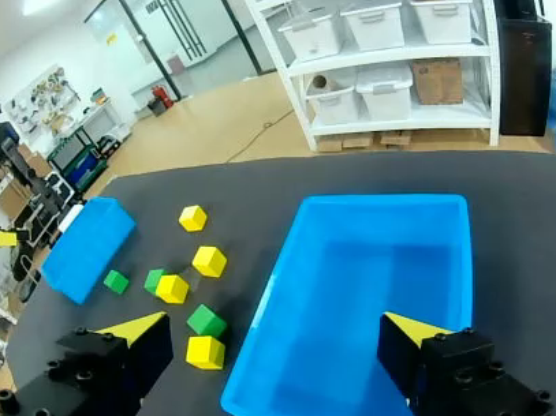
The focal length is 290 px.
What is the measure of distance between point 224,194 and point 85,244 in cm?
29.4

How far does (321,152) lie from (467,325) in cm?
164.7

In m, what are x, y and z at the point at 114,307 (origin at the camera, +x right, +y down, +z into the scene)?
(-0.289, 0.172, 0.427)

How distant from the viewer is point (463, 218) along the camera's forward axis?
0.707 ft

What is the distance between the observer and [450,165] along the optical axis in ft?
1.16

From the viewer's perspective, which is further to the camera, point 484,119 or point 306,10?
point 306,10

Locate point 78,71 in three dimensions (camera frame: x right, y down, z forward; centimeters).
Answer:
(-301.3, -208.5, 323.1)

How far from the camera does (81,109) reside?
3431mm

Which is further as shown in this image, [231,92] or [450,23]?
[231,92]

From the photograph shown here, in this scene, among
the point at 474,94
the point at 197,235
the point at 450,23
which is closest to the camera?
the point at 197,235

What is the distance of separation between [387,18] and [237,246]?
48.12 inches

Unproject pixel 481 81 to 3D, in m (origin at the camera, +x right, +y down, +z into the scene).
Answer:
(1.143, -0.736, 1.222)

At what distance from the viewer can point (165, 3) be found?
2.73m

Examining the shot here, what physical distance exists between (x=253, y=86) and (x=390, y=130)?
6.600 ft

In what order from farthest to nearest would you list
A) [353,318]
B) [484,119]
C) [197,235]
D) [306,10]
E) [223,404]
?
1. [306,10]
2. [484,119]
3. [197,235]
4. [353,318]
5. [223,404]

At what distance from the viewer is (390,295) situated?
0.27m

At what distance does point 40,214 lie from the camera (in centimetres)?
241.3

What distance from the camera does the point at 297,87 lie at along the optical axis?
5.038 ft

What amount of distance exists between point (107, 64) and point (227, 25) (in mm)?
2162

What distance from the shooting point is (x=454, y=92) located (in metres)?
1.24

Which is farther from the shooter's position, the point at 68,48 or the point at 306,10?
the point at 68,48

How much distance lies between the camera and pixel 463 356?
0.189ft

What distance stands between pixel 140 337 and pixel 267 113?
2497 mm
